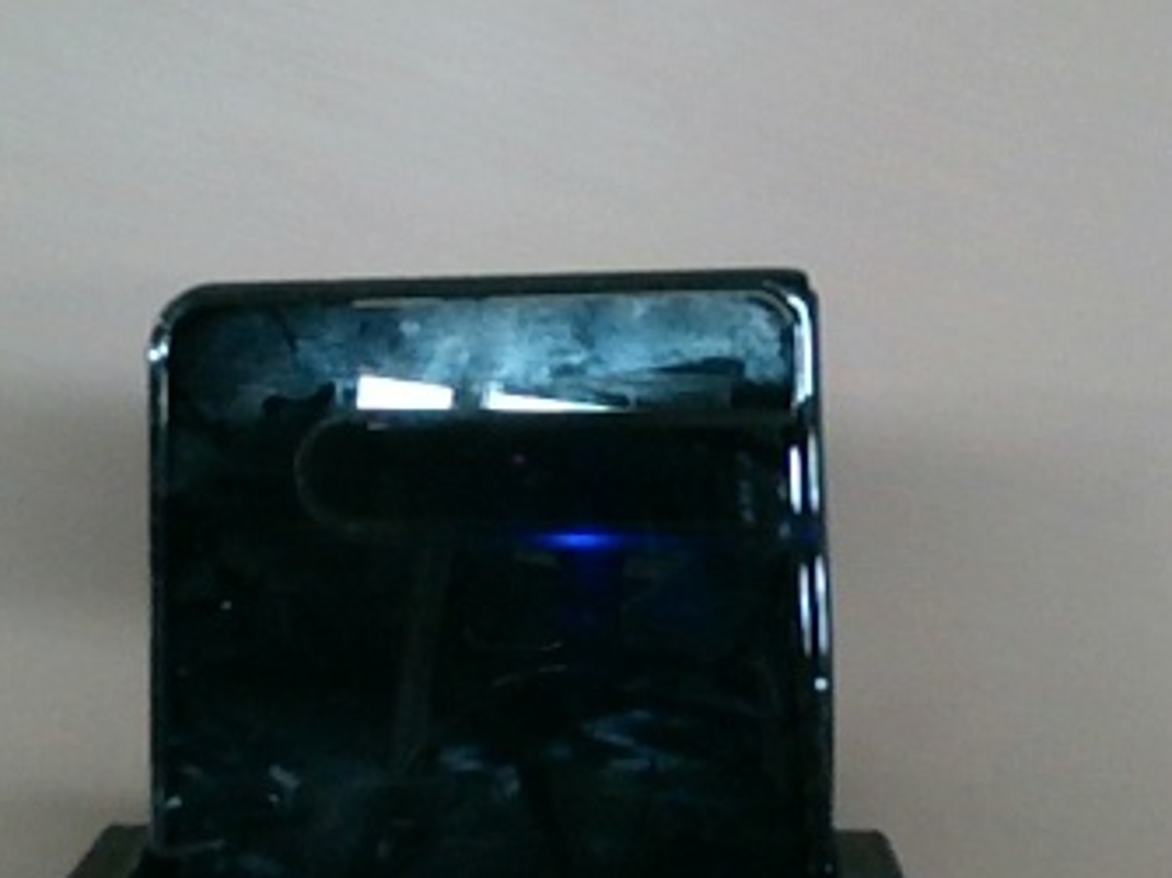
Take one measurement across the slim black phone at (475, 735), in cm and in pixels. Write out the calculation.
Real size ≈ 6.7 cm
Endpoints: (157, 742), (828, 728)
Apparent size = sqrt((828 - 157)^2 + (742 - 728)^2) = 671 px
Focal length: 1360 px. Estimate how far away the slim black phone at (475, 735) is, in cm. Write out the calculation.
Depth = focal length * real size / apparent size = 1360 * 6.7 / 671 = 13.6 cm
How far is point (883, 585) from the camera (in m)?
0.22
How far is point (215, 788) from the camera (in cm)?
13.5
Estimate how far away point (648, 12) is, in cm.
20.8
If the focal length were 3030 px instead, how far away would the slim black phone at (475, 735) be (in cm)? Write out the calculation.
Depth = focal length * real size / apparent size = 3030 * 6.7 / 671 = 30.3 cm
